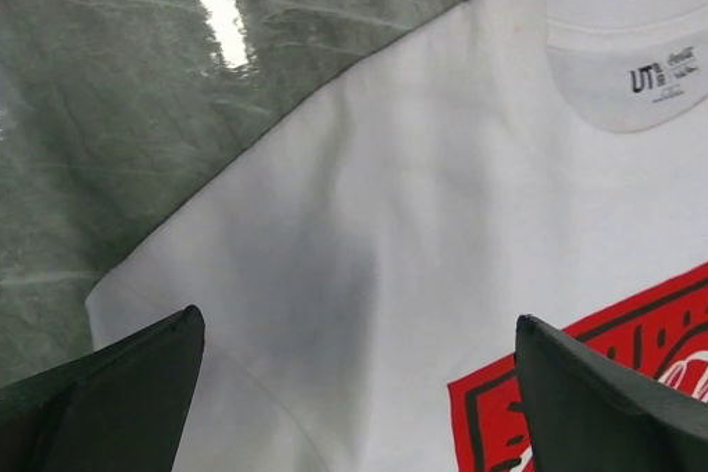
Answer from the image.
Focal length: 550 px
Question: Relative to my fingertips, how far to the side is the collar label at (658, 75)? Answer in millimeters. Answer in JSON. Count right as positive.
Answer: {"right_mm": 134}

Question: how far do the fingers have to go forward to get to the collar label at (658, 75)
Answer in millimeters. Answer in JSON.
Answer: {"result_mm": 145}

